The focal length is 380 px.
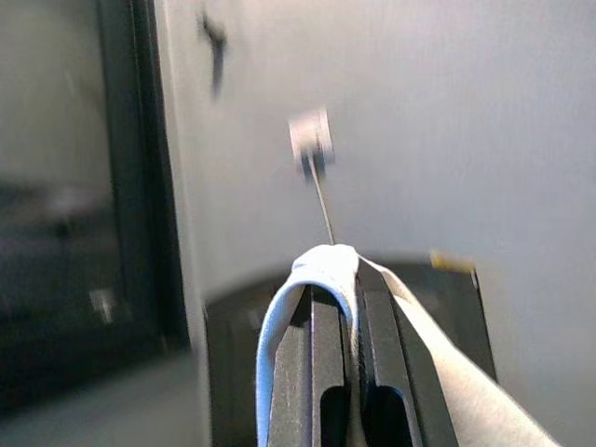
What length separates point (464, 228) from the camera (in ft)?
1.984

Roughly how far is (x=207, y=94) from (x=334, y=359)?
882 millimetres

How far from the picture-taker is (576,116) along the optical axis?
543 mm

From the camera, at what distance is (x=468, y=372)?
0.085m

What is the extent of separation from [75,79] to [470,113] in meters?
0.788

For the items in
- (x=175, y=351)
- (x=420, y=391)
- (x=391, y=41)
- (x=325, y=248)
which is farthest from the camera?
(x=175, y=351)

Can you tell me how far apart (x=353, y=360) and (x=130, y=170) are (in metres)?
0.845

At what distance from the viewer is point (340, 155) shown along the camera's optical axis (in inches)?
27.53

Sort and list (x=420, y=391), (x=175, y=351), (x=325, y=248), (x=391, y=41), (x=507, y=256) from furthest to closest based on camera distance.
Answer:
(x=175, y=351), (x=391, y=41), (x=507, y=256), (x=325, y=248), (x=420, y=391)

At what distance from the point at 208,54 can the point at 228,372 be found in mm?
692

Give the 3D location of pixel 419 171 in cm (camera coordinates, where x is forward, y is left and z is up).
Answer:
(63.8, -20.8, 7.9)

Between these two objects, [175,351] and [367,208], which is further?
[175,351]

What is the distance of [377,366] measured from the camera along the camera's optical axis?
70 millimetres

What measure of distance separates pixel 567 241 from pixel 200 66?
0.808 meters

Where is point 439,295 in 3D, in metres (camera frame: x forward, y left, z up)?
(0.478, -0.180, -0.098)

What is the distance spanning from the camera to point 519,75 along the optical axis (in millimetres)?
576

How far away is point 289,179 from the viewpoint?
746mm

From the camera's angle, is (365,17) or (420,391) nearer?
(420,391)

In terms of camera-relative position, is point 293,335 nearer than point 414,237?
Yes

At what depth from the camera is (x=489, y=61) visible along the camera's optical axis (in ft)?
1.957

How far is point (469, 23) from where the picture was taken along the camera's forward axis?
611 millimetres

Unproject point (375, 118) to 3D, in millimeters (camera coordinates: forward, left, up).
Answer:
(675, -141, 178)
